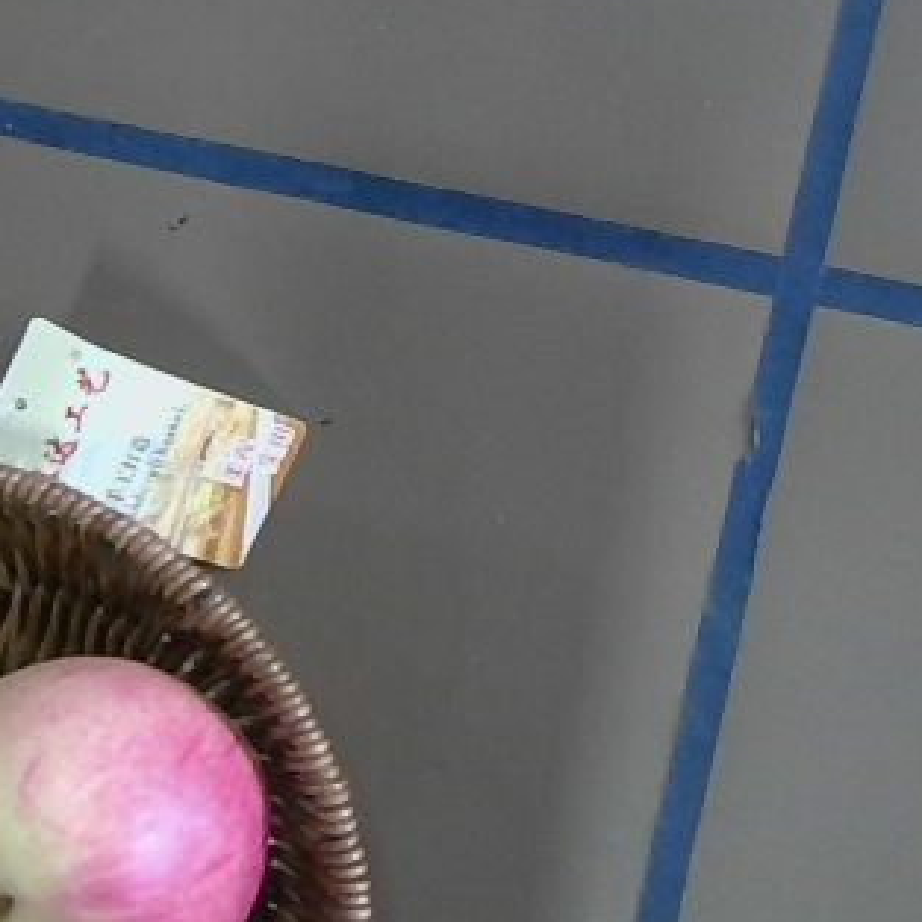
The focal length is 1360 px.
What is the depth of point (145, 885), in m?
0.273
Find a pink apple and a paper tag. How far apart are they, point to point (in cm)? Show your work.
Pink apple: at (66, 843), depth ≈ 27.1 cm
Paper tag: at (169, 452), depth ≈ 33.7 cm
Offset across the image ≈ 7.1 cm
Depth offset = 33.7 − 27.1 = 6.6 cm
Total distance = √(offset across the image² + depth offset²) = √(7.1² + 6.6²) = 9.7 cm
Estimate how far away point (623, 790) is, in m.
0.341
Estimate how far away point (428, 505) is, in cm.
34.7
